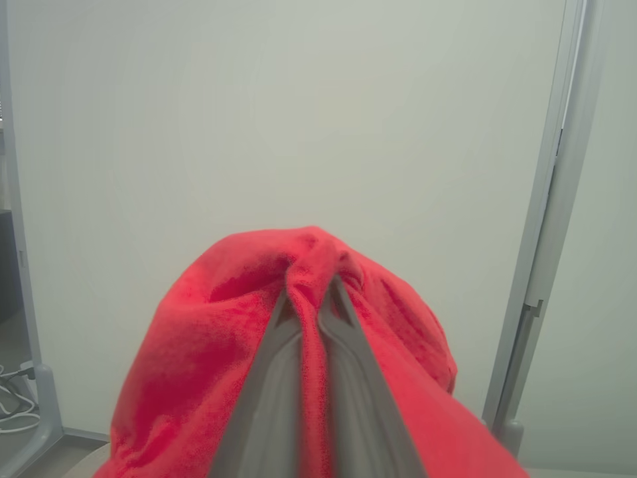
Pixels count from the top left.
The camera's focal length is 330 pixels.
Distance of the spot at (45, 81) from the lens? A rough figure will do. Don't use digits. fifty-eight centimetres
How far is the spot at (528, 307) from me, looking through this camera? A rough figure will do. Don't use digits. sixty centimetres
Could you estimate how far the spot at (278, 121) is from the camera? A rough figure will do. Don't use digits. fifty-six centimetres
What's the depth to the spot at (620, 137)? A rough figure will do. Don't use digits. fifty-two centimetres
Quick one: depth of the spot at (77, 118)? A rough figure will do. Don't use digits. fifty-eight centimetres
